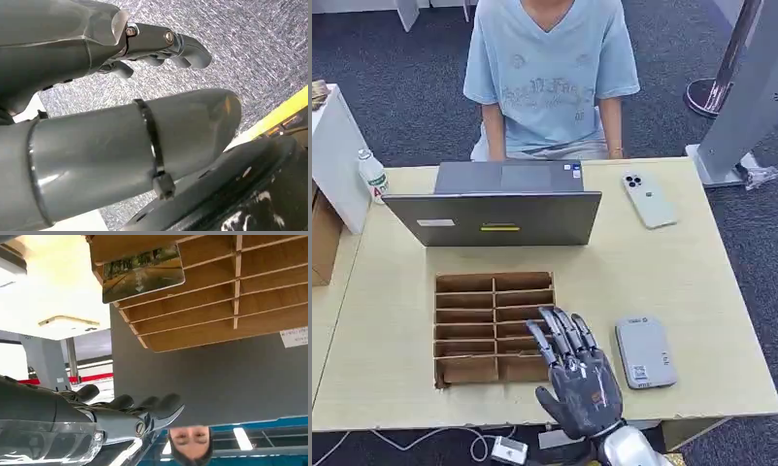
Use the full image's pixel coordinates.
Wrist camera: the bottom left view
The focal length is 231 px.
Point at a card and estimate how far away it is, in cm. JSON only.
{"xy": [143, 271], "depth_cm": 14.0}
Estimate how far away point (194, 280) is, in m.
0.18
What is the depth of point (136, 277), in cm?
13.9
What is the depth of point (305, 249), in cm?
16.2
